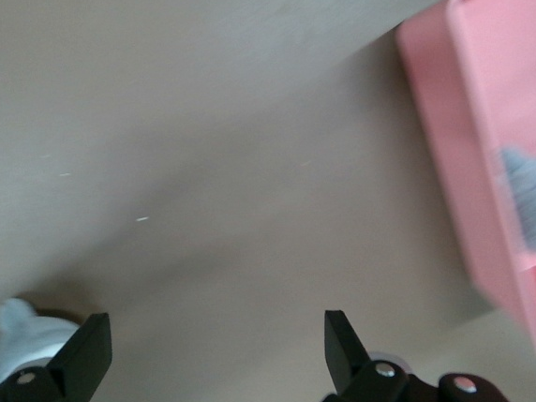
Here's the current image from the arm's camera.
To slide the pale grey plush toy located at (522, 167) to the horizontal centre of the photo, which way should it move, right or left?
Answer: left
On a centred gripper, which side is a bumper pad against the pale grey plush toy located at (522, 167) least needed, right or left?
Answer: left
